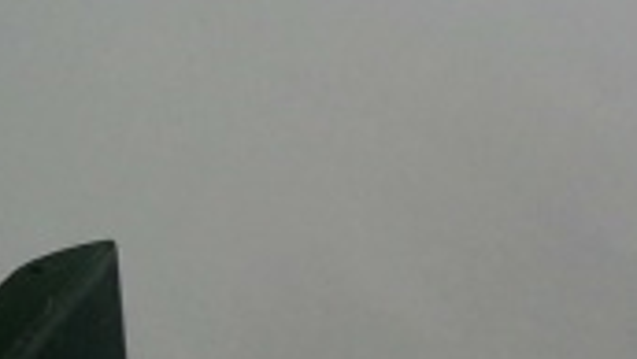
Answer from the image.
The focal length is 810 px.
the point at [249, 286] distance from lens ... 24 centimetres.
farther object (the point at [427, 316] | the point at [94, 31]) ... The point at [94, 31].
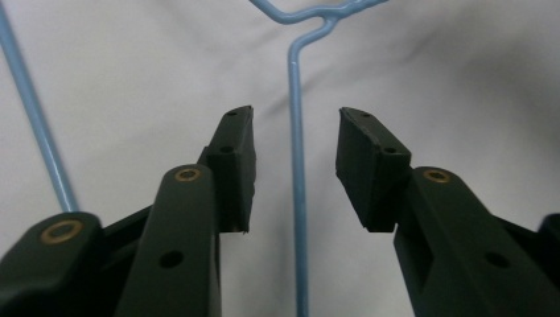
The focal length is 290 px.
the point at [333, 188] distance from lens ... 14 centimetres.
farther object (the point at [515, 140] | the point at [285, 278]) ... The point at [515, 140].
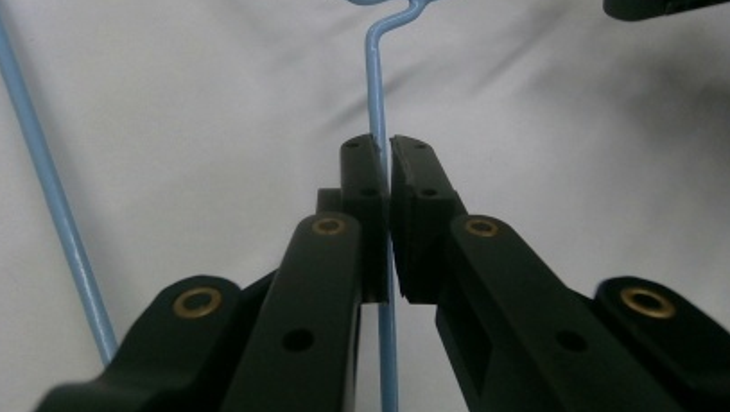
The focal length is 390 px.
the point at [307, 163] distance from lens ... 14 centimetres.
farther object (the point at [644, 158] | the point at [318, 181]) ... The point at [644, 158].
